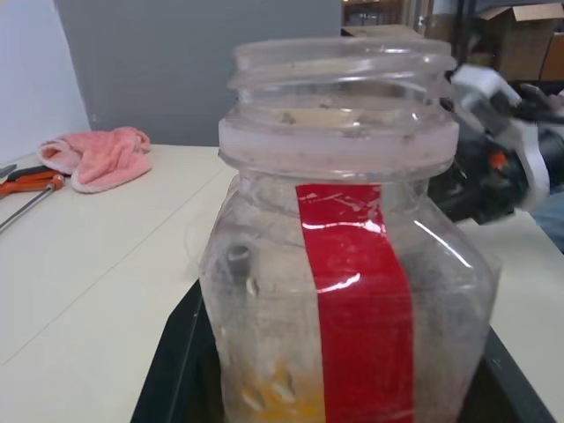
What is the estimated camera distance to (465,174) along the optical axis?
0.821 feet

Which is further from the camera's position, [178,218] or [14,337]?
[178,218]

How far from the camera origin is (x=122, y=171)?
0.54 meters

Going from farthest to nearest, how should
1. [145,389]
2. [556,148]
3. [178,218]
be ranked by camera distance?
[178,218], [556,148], [145,389]

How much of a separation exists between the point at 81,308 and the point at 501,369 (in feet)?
0.96

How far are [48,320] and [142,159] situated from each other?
35.5 cm

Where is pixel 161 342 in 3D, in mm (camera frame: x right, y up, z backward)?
(-23, -24, -66)

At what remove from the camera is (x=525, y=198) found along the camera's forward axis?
0.24m

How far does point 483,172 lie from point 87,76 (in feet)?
2.67

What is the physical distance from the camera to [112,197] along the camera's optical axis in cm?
47.0

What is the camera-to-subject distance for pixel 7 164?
0.61 meters

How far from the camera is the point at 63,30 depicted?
711 mm

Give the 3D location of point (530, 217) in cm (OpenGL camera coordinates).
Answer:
(27.9, -0.3, -38.5)

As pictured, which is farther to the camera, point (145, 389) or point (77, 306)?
point (77, 306)

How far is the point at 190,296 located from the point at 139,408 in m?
0.02

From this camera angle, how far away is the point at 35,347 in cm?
23.9

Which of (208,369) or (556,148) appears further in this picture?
(556,148)

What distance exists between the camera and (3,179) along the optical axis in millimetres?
523

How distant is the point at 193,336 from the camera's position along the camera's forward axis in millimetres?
64

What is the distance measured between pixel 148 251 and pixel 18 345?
0.13m

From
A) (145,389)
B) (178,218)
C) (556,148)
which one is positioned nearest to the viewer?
(145,389)

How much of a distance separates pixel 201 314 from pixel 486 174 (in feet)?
0.80

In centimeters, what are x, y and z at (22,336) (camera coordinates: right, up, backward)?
(-18.8, -8.9, -24.9)
